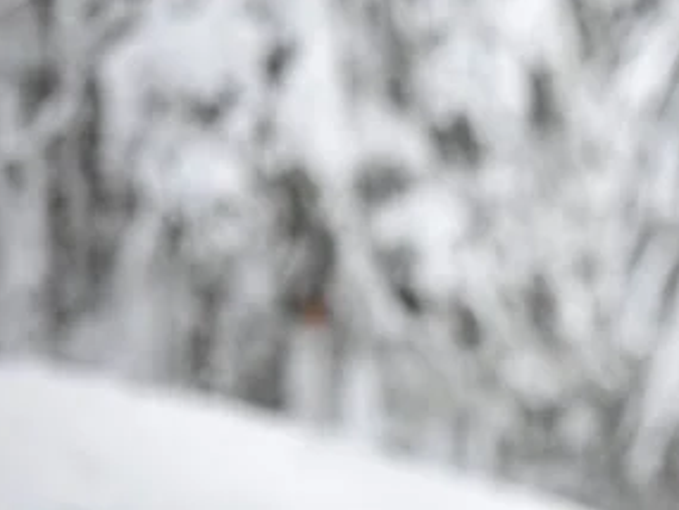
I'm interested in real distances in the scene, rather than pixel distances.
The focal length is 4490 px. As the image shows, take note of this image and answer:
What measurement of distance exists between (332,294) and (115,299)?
62.1 inches

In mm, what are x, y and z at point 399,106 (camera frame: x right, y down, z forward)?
(425, -1063, 32018)

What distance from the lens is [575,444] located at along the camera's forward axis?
34810 mm

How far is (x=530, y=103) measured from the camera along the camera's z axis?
110 feet

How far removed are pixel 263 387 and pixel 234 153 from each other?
206cm

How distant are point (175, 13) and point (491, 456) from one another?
5350mm

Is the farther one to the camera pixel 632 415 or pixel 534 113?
pixel 534 113

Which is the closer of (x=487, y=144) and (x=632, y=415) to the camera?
(x=632, y=415)

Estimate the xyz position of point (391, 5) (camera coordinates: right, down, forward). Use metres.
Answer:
(0.38, -1.80, 32.42)

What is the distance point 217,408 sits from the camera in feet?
73.6

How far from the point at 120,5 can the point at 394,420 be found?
4.25 meters

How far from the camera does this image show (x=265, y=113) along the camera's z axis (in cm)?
2936

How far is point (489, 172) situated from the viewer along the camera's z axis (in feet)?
108

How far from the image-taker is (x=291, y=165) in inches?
1152

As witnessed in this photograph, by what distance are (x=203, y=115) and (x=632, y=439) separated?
4.02 meters

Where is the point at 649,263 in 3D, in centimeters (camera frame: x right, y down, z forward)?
(194, 5, 2810)

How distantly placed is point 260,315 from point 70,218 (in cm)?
146

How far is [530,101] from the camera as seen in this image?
110 feet

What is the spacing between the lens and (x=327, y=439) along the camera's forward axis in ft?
73.7

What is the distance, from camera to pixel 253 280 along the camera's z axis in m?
29.2
